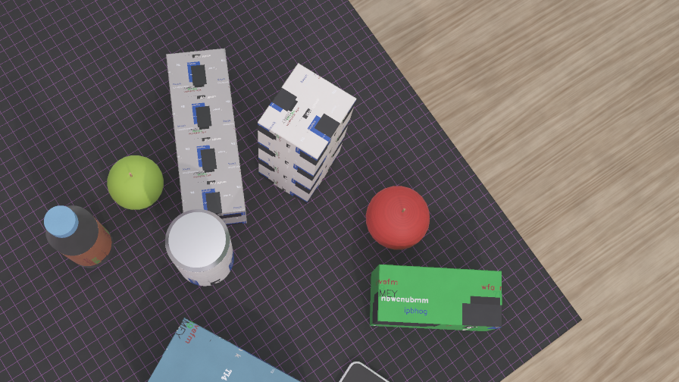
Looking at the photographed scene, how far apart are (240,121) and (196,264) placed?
0.234m

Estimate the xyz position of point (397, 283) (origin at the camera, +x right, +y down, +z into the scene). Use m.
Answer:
(0.064, 0.103, 0.857)

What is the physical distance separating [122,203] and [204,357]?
0.657 ft

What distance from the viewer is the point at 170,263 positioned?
2.976 ft

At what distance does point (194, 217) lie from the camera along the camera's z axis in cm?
80.0

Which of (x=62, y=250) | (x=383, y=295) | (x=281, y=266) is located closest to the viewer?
(x=62, y=250)

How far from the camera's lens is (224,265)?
83.5 cm

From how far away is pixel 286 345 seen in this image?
0.897 meters

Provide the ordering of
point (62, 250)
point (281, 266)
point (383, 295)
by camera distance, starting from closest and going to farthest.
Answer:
point (62, 250)
point (383, 295)
point (281, 266)

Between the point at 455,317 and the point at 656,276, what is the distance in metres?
1.032

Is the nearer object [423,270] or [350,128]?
[423,270]

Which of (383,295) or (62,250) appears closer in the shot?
(62,250)

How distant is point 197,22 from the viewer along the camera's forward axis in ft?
3.229

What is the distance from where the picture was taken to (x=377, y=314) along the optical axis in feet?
2.782

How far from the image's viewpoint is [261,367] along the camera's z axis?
0.827 meters

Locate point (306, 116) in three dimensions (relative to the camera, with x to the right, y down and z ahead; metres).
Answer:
(-0.032, -0.073, 0.759)

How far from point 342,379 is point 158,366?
20.9cm

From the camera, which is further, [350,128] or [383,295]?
[350,128]

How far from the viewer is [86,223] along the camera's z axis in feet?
2.606

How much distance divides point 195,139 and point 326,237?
0.642 ft

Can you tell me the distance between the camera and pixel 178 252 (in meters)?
0.790

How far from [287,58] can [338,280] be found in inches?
11.39

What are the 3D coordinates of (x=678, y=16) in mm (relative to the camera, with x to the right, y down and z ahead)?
(822, -424, 1877)
